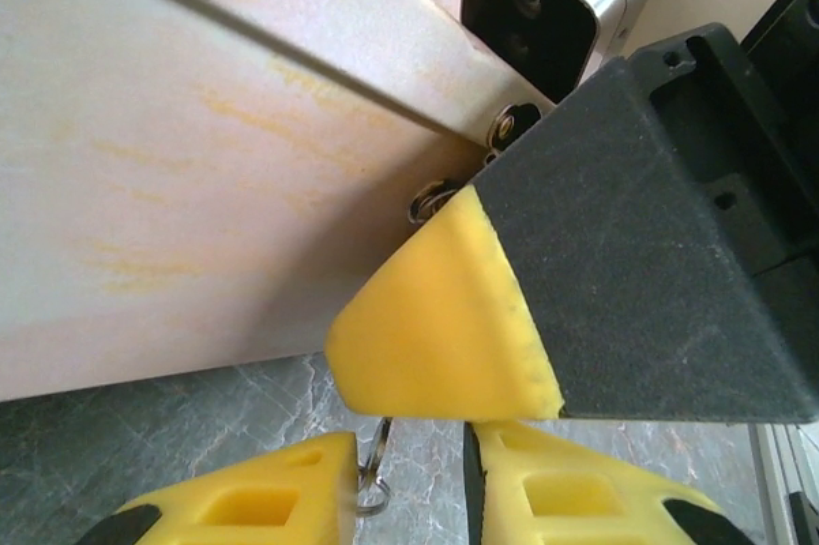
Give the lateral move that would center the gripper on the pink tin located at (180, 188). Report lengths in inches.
1.1 left

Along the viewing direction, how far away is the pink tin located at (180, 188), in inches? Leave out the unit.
2.5

